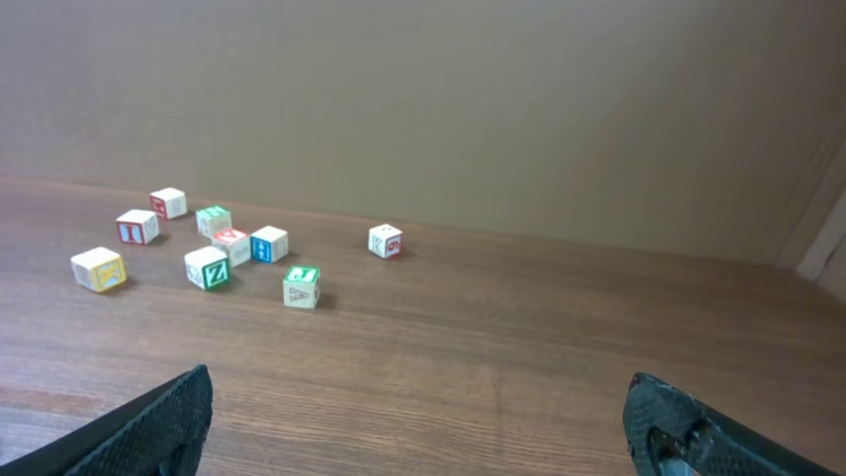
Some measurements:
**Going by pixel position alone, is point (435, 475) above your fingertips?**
No.

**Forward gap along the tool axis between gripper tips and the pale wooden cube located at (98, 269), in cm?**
28.1 centimeters along the approach axis.

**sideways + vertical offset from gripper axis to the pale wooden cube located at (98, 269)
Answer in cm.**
You'd move 30.7 centimeters to the left and 12.5 centimeters down.

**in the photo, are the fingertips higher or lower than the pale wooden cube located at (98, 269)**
In the photo, the fingertips appear lower than the pale wooden cube located at (98, 269).

